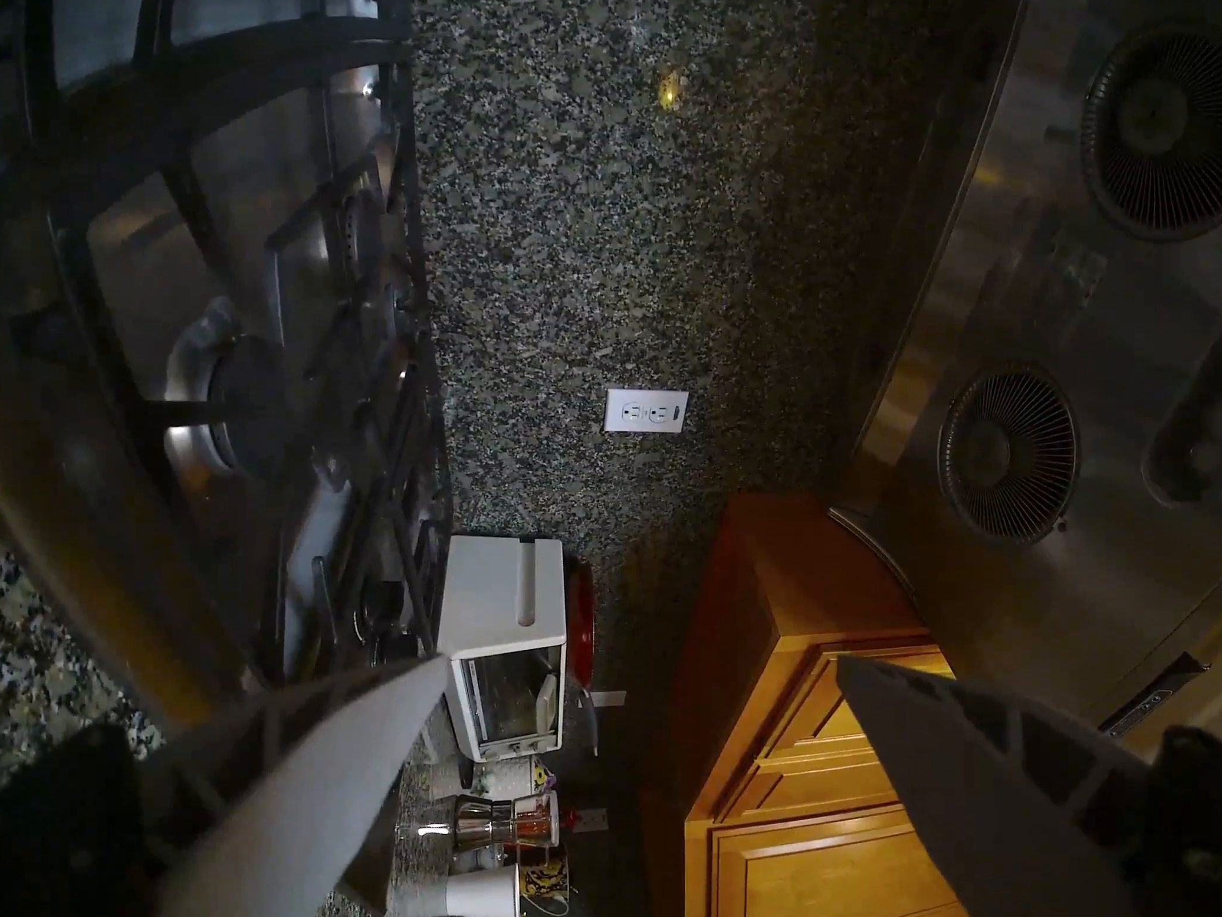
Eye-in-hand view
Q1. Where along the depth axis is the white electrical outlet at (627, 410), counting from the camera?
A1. I'd say 794 mm.

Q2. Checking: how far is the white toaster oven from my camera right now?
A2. Estimated at 785 mm.

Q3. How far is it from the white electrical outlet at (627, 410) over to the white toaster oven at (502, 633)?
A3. ~354 mm

